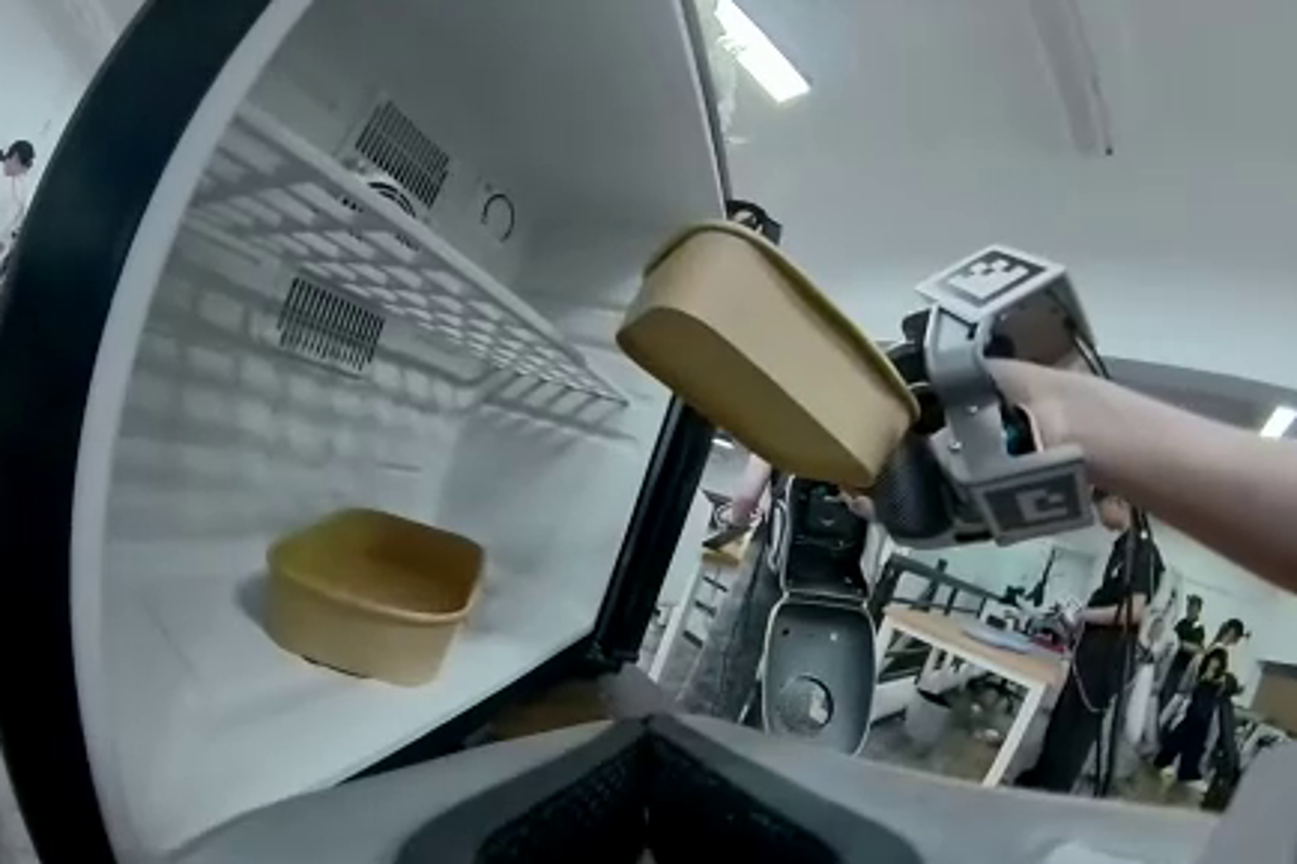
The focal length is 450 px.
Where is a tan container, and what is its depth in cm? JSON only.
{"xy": [724, 324], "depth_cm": 18.5}
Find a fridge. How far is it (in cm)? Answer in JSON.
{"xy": [351, 213], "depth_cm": 13.2}
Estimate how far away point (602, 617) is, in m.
0.435
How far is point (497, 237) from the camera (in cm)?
40.9
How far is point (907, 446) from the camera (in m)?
0.242
